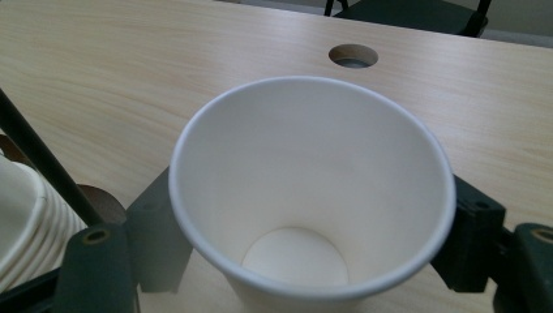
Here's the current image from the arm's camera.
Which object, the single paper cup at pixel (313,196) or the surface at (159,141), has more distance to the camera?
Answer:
The surface at (159,141)
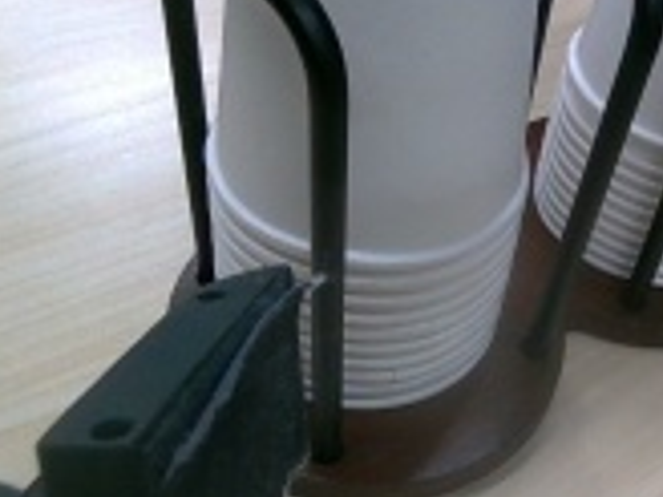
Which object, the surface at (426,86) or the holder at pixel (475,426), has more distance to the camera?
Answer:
The holder at pixel (475,426)
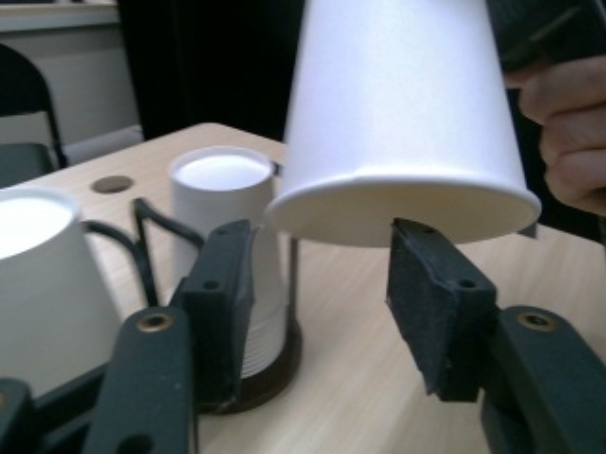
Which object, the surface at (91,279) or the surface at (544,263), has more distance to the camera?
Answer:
The surface at (544,263)
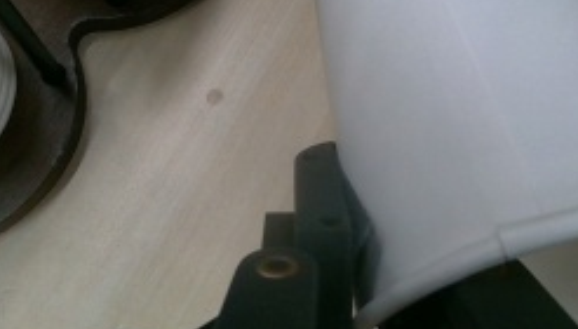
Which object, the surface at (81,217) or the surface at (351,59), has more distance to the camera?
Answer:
The surface at (81,217)
